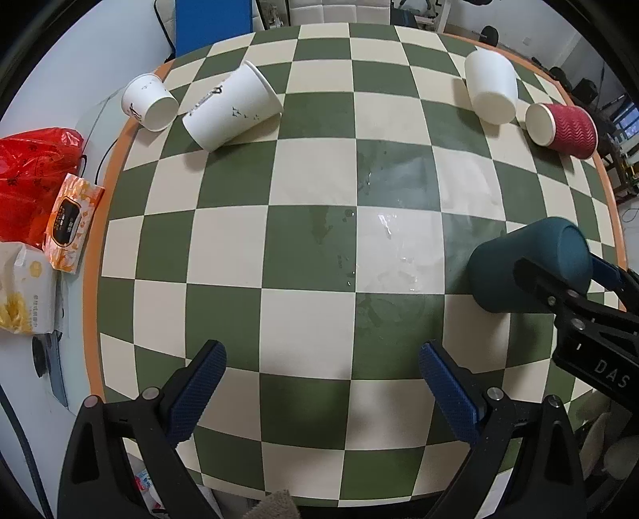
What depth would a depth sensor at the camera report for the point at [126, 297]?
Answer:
About 0.22 metres.
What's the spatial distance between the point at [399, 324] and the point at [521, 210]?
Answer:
About 0.19 metres.
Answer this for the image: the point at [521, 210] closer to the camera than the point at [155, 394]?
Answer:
Nope.
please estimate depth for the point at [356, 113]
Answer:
About 0.22 metres.
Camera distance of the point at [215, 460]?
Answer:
About 0.19 metres.
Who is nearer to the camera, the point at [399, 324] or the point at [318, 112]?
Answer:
The point at [399, 324].
